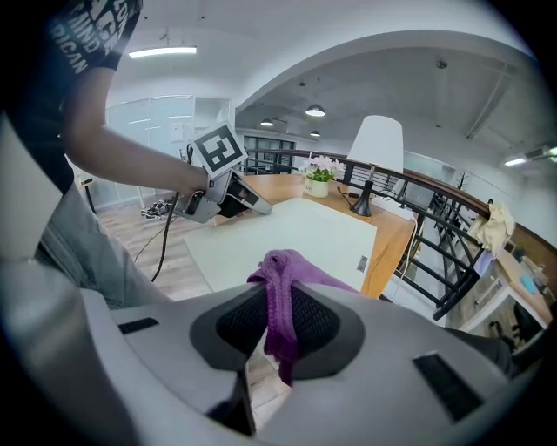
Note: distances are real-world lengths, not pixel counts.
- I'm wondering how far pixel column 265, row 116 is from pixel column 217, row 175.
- 6008 mm
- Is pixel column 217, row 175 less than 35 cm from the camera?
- yes
